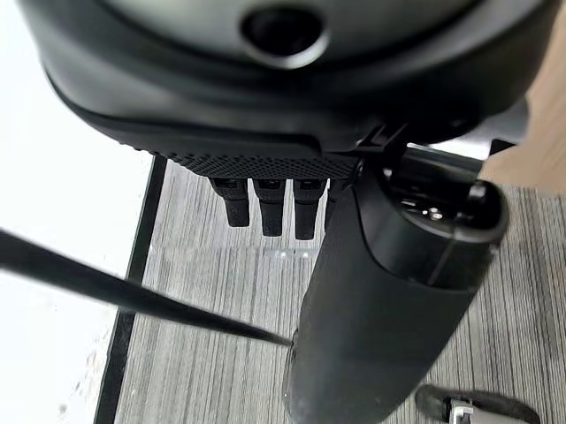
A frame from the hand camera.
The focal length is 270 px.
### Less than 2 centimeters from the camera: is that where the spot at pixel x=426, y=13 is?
no

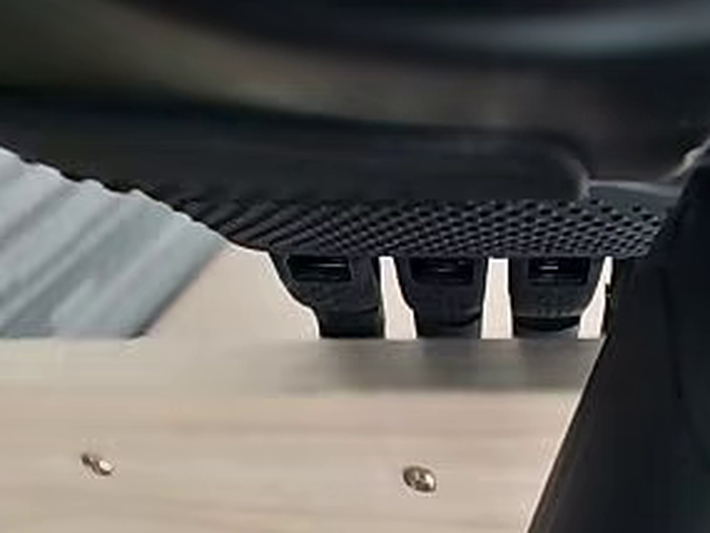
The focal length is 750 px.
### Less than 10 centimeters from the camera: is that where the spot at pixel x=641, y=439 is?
yes

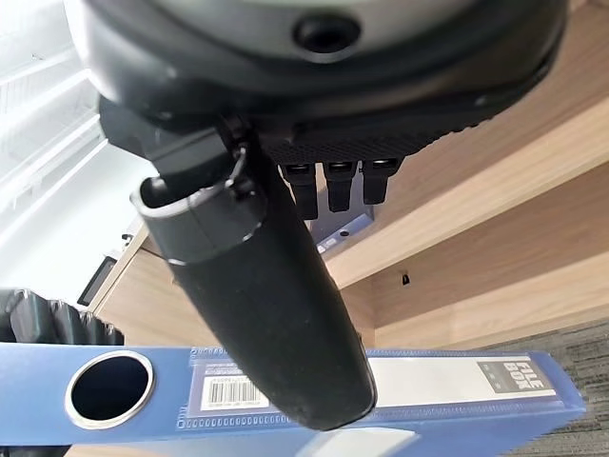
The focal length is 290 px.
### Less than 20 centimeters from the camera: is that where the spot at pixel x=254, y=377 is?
yes

